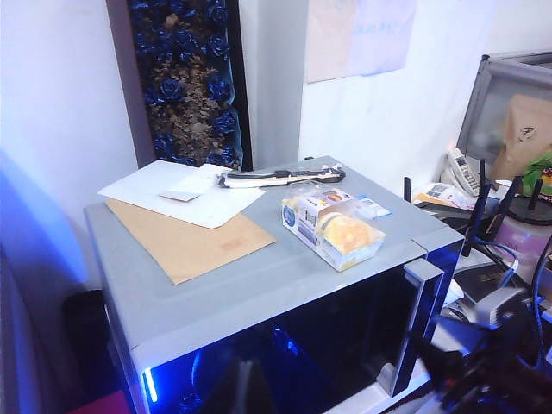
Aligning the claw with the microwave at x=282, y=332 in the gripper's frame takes 0.2 inches to the right and 9.8 inches down.
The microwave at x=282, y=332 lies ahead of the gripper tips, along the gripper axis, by 9.7 inches.
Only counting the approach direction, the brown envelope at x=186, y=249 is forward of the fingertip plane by 13.2 inches.
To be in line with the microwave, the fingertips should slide 0.2 inches to the right.
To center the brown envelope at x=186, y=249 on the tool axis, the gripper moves 4.5 inches to the left and 8.0 inches down.
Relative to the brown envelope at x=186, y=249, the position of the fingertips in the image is lower.
